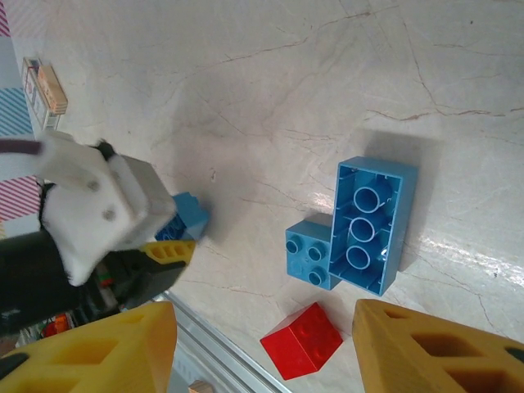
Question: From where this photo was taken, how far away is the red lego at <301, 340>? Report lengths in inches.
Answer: I'd estimate 7.9 in.

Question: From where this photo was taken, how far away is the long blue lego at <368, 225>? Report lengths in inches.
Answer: I'd estimate 6.3 in.

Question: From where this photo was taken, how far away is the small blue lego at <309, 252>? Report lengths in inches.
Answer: I'd estimate 7.3 in.

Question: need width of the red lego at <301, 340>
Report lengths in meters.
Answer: It measures about 0.032 m.

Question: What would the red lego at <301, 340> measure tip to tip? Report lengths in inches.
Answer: Around 1.9 in, longest side.

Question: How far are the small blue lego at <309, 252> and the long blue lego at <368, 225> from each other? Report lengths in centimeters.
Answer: Around 4.0 cm, point to point.

